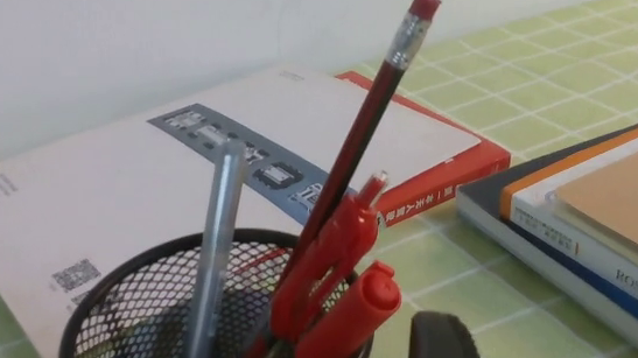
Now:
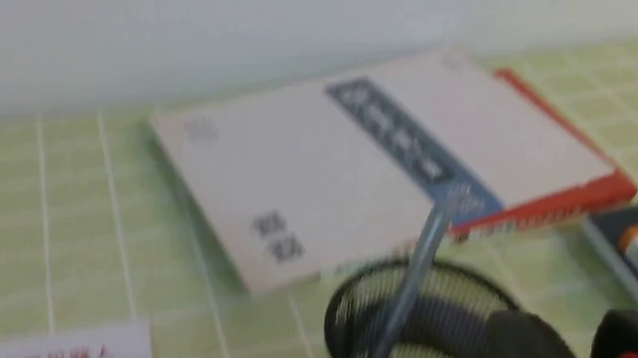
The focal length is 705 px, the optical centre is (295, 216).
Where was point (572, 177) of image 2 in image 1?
[436, 157]
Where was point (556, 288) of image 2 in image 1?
[443, 279]
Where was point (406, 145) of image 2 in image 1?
[245, 157]
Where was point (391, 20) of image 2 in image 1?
[213, 42]
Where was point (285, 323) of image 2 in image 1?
out of view
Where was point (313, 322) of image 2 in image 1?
out of view
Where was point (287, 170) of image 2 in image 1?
[101, 213]
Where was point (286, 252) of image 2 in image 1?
hidden
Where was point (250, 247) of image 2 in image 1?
[49, 308]
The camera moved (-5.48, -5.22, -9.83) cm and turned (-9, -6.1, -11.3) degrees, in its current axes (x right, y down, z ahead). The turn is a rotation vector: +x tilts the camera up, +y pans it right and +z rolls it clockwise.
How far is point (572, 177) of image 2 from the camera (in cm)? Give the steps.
Match in image 1: (436, 157)
Lens distortion: small
Corrected for the turn = (436, 157) rotated by (9, 6.1, 11.3) degrees = (541, 79)
Shift in y = 79 − 177 = -98 px
Pixels from centre = 79 − 216 = -137 px
Depth = (focal length × move down − pixels from centre × move ahead) ÷ shift = (705 × (-5.22) − (-137) × (-9.83)) ÷ (-98) = (-3680.1 − 1346.71) ÷ (-98) = -5026.81 ÷ (-98) = 51.3 cm
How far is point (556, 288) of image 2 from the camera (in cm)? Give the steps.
Match in image 1: (443, 279)
Lens distortion: small
Corrected for the turn = (443, 279) rotated by (9, 6.1, 11.3) degrees = (517, 205)
Shift in y = 205 − 288 = -83 px
Pixels from centre = 205 − 216 = -11 px
Depth = (focal length × move down − pixels from centre × move ahead) ÷ shift = (705 × (-5.22) − (-11) × (-9.83)) ÷ (-83) = (-3680.1 − 108.13) ÷ (-83) = -3788.23 ÷ (-83) = 45.6 cm
